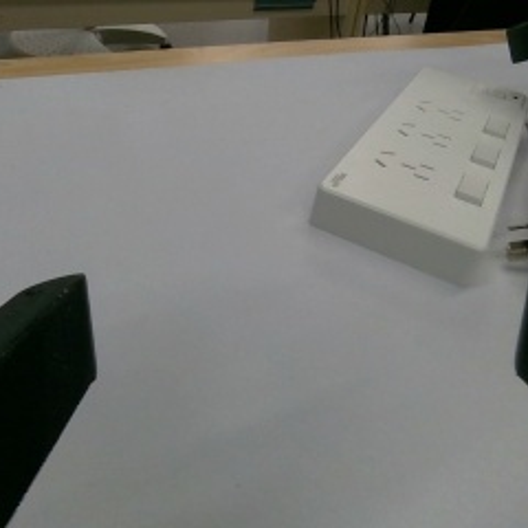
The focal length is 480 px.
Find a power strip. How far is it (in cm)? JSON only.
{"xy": [408, 199], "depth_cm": 24.3}
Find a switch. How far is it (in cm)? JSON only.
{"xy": [474, 183], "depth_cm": 25.7}
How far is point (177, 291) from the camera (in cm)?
21.4
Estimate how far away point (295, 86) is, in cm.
39.1
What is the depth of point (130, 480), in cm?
15.2
